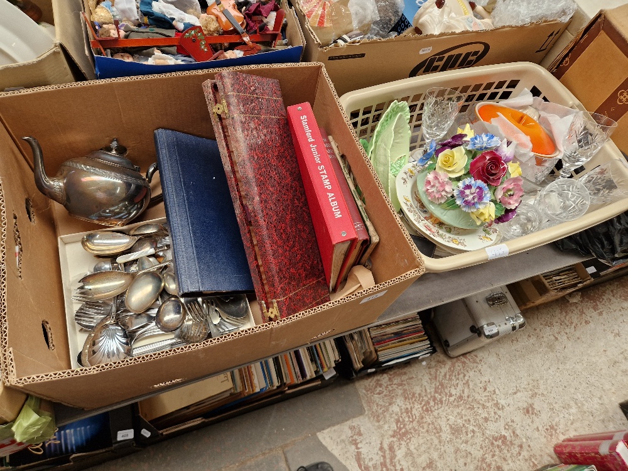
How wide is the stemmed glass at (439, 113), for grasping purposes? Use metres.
0.070 metres

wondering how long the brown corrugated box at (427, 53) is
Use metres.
0.517 metres

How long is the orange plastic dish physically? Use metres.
0.174 metres

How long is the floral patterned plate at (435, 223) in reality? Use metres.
0.188 metres

